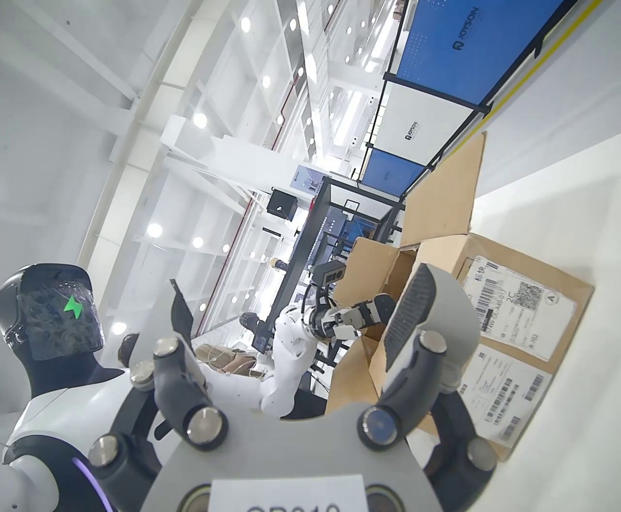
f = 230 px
The range from the camera to the box seen at (514, 310) is 25 cm.
The distance from the camera to the spot at pixel (552, 284) is 24 cm.
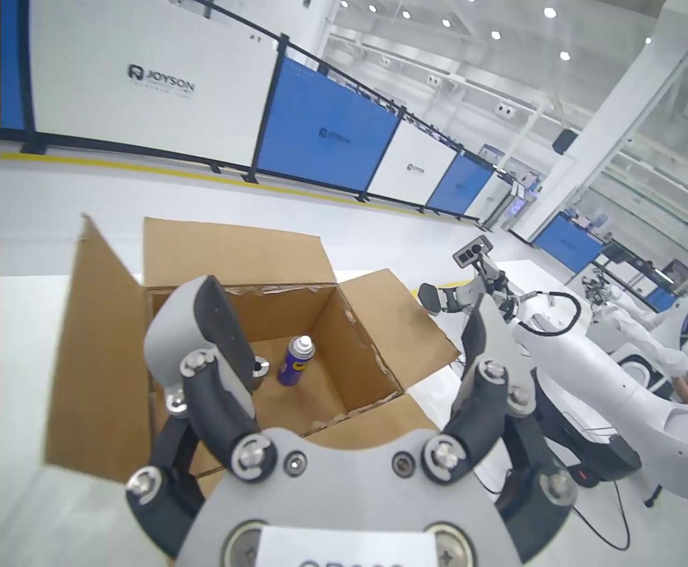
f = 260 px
The range from the camera to the purple spray can seen at (295, 361) is 42 cm.
The distance from the camera to the spot at pixel (336, 77) is 232 cm.
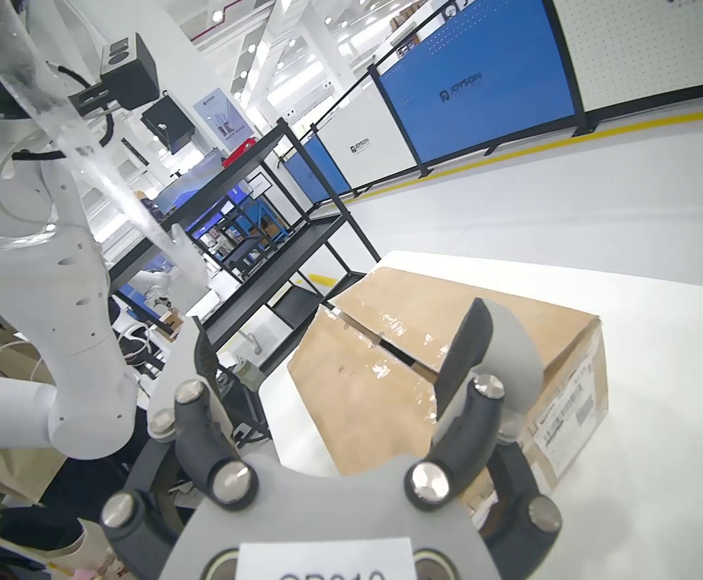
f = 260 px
The range from the camera to the spot at pixel (307, 244) is 99 cm.
The distance from the camera to the spot at pixel (484, 124) is 199 cm.
